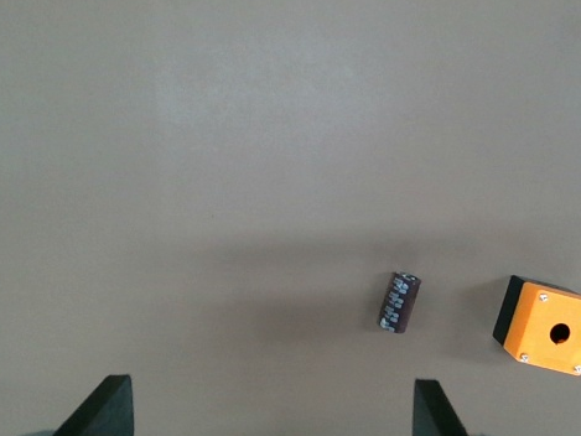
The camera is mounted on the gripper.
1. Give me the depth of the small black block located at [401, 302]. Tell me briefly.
Close to 50.4 centimetres.
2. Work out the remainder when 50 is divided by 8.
The remainder is 2.
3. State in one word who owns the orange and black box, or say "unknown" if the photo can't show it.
Unknown
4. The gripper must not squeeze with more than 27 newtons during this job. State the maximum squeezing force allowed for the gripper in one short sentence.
The maximum squeezing force allowed is 27 newtons.
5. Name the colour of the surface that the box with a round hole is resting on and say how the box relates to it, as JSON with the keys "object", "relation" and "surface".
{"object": "box with a round hole", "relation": "on", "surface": "grey surface"}
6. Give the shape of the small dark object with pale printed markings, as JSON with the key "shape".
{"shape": "cylinder"}
